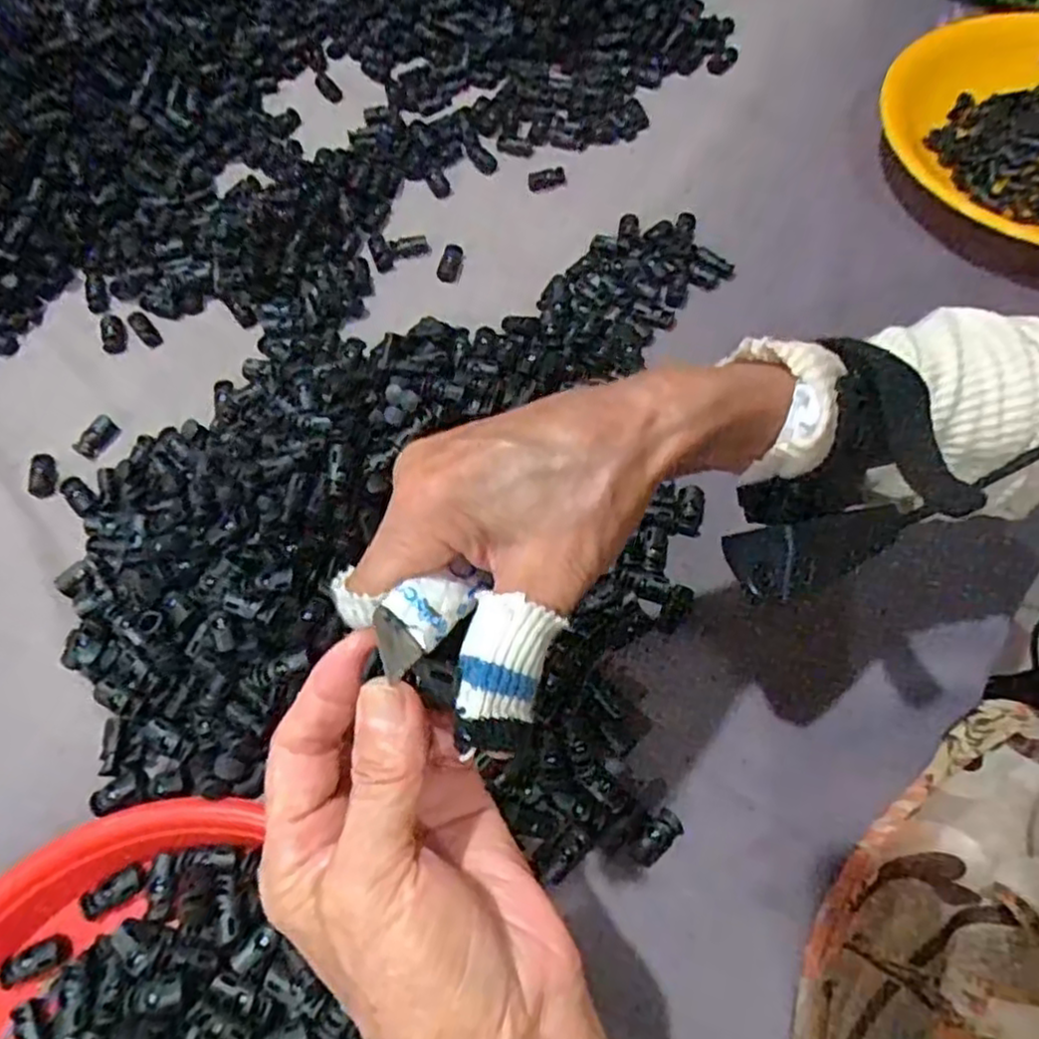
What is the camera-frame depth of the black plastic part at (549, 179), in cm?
52.7
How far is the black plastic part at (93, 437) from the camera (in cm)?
43.9
